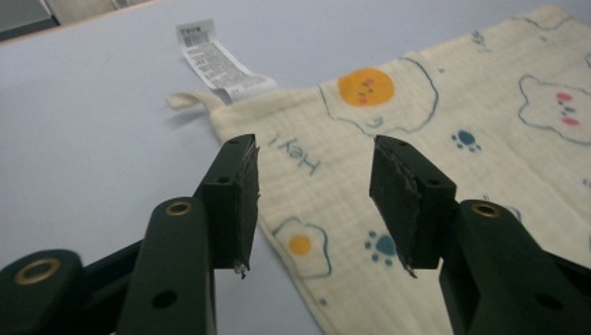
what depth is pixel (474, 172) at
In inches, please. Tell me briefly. Approximately 6in.
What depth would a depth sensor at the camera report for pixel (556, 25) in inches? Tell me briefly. Close to 10in.
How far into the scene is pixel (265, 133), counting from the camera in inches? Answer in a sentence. That's 7in.
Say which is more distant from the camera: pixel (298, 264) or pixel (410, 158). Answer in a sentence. Pixel (298, 264) sits farther back.
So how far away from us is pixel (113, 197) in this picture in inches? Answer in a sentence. It's 6in away.
